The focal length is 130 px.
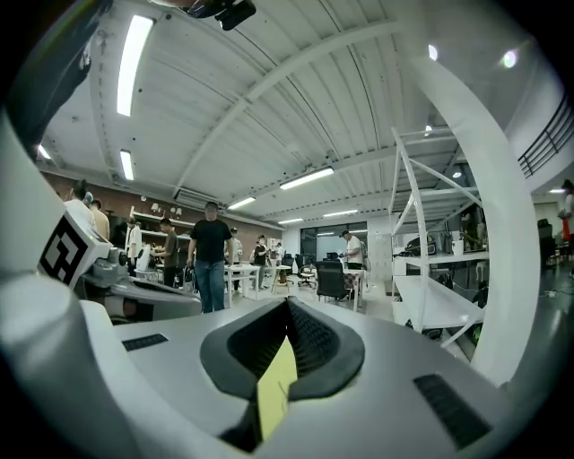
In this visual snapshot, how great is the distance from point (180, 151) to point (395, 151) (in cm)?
397.5

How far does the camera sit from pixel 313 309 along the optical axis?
0.260ft

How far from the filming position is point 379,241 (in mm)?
4695

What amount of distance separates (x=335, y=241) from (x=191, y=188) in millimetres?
5490

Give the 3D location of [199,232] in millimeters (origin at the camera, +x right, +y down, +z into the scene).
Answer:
(-1093, 37, 1519)

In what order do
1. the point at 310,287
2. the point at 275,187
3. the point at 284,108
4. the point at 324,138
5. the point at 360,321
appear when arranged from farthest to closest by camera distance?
the point at 310,287
the point at 275,187
the point at 324,138
the point at 284,108
the point at 360,321

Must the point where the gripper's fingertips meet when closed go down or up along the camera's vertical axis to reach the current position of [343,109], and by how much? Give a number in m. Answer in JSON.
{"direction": "up", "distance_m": 1.667}

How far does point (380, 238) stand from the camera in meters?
4.695

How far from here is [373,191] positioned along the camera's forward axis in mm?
3623

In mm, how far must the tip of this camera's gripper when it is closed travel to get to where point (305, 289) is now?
4345

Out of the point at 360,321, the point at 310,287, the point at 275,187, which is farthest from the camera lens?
the point at 310,287

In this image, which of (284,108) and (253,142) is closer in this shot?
(284,108)

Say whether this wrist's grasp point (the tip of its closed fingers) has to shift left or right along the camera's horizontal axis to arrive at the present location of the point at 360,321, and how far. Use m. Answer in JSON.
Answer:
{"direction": "right", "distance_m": 0.048}

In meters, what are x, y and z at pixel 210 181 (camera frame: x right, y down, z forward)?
(-2.048, -1.287, 3.217)

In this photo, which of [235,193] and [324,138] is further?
[235,193]

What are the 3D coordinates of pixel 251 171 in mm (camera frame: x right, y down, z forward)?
(-815, -1333, 2909)

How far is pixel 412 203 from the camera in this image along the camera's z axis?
725 millimetres

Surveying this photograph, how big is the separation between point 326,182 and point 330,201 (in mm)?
1236

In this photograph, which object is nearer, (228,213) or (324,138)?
(324,138)

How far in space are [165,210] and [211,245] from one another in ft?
10.131

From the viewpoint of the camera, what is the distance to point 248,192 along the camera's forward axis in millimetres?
3913

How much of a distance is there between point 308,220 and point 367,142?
3788mm

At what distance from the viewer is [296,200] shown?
4533mm

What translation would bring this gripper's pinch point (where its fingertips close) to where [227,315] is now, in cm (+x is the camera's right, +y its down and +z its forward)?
(-2.8, -0.3, -3.9)

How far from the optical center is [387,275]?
4.304 metres

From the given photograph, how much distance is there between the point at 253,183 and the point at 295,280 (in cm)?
393.8

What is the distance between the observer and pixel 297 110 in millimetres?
1483
